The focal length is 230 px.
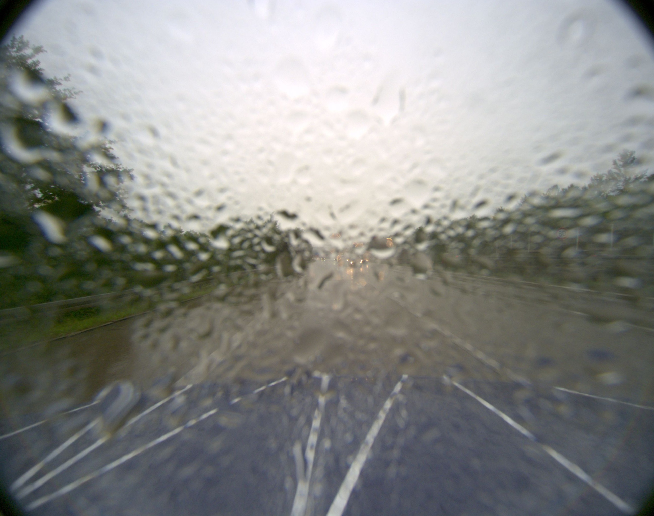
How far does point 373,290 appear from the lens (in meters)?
10.7

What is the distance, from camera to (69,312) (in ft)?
17.9

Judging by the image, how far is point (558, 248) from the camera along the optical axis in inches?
1435

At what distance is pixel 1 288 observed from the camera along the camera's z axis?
22.2 ft

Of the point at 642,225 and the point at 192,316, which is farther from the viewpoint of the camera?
the point at 642,225

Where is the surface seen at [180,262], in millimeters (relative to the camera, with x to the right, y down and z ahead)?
(-28889, 426, 44791)

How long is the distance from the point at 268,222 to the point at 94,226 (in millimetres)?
40314

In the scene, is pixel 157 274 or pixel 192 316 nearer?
pixel 192 316

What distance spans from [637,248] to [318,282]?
38.8m

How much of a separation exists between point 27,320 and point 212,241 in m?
65.4

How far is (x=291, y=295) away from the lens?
10146 mm

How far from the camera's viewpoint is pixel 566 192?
48.1 meters

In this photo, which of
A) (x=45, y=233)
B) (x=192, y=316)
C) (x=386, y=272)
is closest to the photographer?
(x=192, y=316)

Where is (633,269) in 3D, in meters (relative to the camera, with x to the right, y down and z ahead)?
(12.28, 0.37, 9.23)

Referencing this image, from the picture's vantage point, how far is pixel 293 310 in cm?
736

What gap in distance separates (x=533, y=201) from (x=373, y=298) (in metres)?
53.2

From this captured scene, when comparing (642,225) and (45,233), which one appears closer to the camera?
(45,233)

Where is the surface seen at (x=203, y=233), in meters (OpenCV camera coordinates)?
(-30.45, -6.67, 56.17)

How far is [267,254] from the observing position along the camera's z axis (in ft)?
114

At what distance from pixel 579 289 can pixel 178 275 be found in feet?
164

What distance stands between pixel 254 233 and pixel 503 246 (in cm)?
4957

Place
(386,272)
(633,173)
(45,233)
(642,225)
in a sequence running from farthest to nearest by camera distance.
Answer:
(633,173)
(642,225)
(386,272)
(45,233)

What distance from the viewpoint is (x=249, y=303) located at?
28.1 ft
